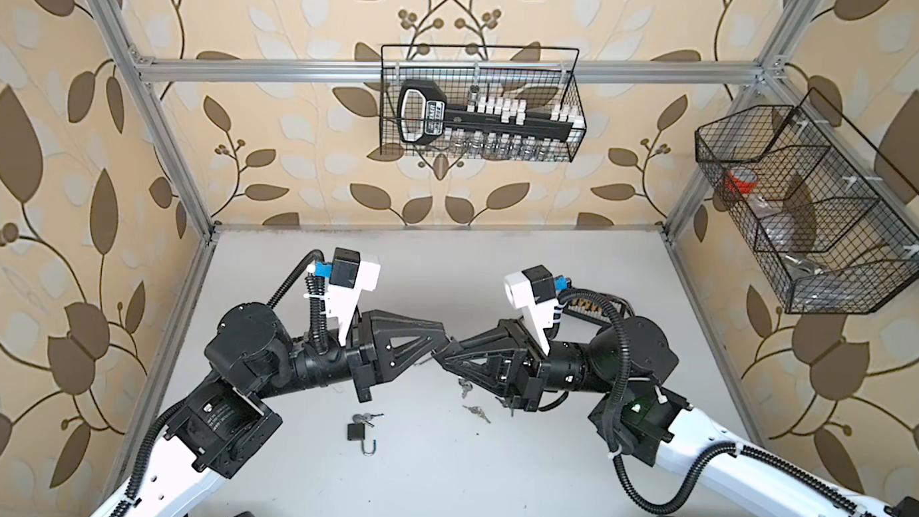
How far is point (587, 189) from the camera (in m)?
1.18
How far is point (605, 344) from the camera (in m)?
0.50
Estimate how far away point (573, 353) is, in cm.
54.8
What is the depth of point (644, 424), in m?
0.53
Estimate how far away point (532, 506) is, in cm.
81.9
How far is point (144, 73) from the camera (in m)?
0.94
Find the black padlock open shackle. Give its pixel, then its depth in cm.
(355, 431), 89.7 cm
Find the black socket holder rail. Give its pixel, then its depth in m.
(424, 116), 0.860 m
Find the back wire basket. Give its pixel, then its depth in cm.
(466, 101), 82.9 cm
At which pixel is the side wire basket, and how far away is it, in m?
(822, 213), 0.777 m
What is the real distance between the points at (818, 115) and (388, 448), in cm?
92.9
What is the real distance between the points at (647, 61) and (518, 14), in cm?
27.5
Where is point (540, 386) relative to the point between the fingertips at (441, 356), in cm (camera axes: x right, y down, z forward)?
10.0, 2.6, -2.8
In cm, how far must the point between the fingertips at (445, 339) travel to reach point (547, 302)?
11.5
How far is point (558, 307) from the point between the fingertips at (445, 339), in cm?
12.8
